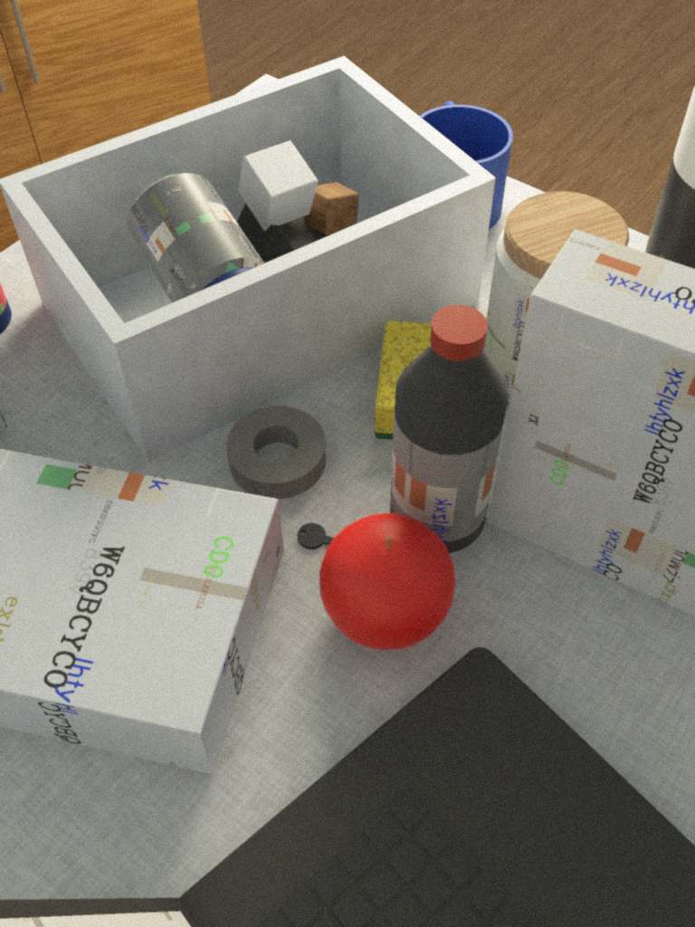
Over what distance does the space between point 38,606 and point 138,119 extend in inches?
59.64

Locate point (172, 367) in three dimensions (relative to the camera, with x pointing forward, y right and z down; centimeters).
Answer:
(62.8, -11.6, -6.4)

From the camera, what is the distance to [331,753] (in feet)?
1.801

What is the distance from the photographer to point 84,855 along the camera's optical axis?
0.516 metres

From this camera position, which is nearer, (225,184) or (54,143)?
(225,184)

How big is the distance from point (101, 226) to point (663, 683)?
1.746 feet

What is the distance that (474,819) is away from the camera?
0.514m

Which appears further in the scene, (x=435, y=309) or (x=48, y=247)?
(x=435, y=309)

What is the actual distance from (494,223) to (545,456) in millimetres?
341

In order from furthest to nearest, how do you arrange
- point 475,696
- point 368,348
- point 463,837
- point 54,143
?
1. point 54,143
2. point 368,348
3. point 475,696
4. point 463,837

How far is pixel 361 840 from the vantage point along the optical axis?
1.662ft

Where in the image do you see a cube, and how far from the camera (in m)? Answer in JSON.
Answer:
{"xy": [277, 185], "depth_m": 0.693}

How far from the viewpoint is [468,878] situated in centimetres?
49.5

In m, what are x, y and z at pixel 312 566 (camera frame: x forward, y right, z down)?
(0.626, -0.023, 0.068)

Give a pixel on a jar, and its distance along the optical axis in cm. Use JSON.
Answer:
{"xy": [188, 235], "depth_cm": 64.5}

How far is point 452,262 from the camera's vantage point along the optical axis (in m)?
0.724

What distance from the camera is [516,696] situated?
0.556 meters

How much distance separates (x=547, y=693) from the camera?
57.0 cm

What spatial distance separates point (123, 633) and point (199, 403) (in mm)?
196
